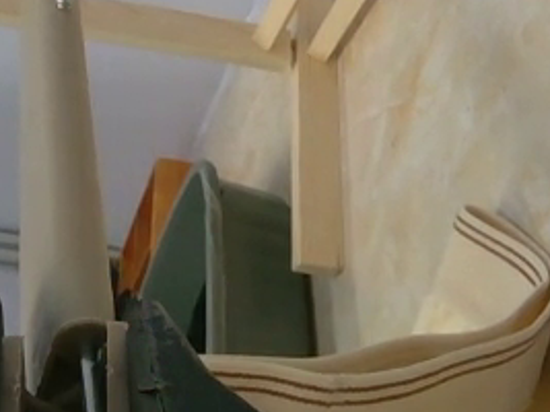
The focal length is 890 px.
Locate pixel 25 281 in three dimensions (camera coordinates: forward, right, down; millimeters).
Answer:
(145, -42, 13)

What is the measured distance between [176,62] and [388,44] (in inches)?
13.90

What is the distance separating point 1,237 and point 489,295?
0.760m

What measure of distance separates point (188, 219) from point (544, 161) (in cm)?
32.5

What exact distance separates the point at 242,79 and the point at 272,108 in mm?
115

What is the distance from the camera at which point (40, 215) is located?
151 millimetres

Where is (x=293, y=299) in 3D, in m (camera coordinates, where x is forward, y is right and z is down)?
(0.492, 0.008, 0.050)

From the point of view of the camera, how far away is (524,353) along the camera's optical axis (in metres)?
0.269

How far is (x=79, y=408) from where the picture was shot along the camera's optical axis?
0.428 ft

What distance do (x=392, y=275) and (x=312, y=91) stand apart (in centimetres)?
14.0

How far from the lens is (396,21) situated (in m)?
0.452

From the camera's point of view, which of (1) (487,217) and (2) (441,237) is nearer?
(1) (487,217)

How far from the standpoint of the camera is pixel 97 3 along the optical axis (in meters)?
0.488

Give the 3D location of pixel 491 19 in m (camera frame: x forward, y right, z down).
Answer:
(0.362, 0.081, -0.072)

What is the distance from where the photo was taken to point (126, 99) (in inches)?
31.87

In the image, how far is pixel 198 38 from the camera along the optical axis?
1.657 ft

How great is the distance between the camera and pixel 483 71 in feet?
1.189

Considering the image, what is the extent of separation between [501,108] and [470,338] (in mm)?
110

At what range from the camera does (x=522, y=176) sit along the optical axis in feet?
1.071
